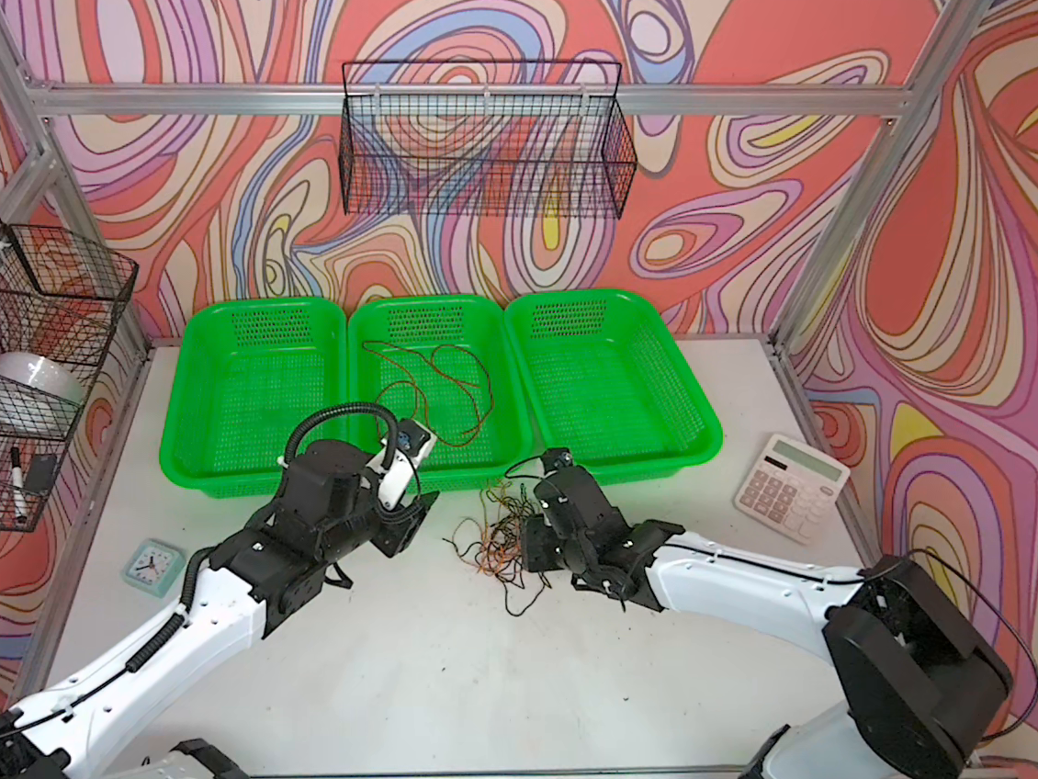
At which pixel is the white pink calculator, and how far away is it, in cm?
(781, 490), 101.8 cm
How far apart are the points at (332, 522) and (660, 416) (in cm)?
68.7
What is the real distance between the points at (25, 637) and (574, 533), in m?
0.76
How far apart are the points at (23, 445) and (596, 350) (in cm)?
90.2
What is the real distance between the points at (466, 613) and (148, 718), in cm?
51.0
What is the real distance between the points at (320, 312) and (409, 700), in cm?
65.4
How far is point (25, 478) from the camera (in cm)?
73.8
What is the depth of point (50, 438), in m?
0.77
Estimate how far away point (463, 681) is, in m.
0.85
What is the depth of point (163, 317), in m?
1.23
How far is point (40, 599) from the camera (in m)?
0.95
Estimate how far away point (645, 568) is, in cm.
62.9
